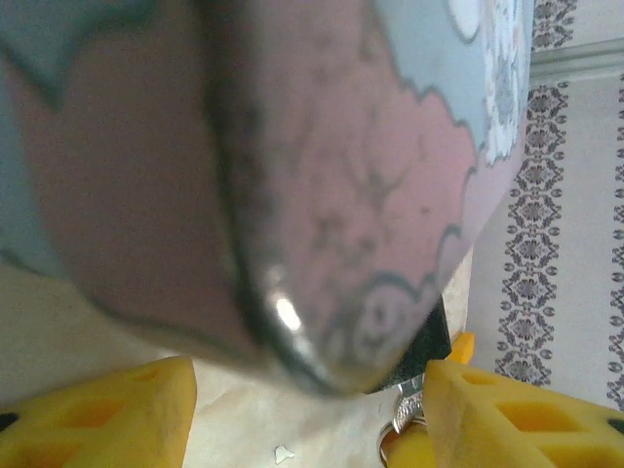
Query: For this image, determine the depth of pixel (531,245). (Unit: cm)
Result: 58 cm
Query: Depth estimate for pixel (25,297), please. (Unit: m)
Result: 0.07 m
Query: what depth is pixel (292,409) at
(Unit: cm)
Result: 16 cm
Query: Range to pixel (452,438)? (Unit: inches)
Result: 3 in
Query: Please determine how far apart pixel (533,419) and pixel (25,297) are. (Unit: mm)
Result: 99 mm
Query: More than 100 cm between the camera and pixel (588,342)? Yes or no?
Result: no
